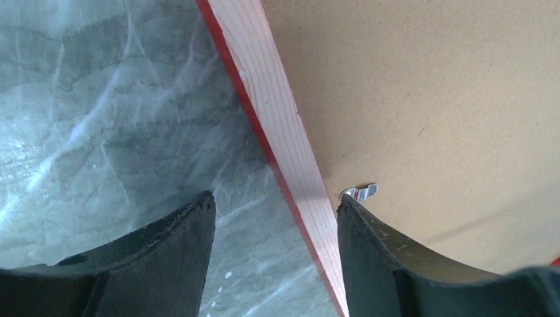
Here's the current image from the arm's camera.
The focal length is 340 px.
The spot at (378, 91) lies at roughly 152 millimeters from the camera.
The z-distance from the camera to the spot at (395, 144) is 173 millimeters.
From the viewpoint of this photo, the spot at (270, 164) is 156 millimeters away.
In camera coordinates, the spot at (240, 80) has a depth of 125 millimeters.
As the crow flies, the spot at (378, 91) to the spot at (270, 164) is 59 millimeters.
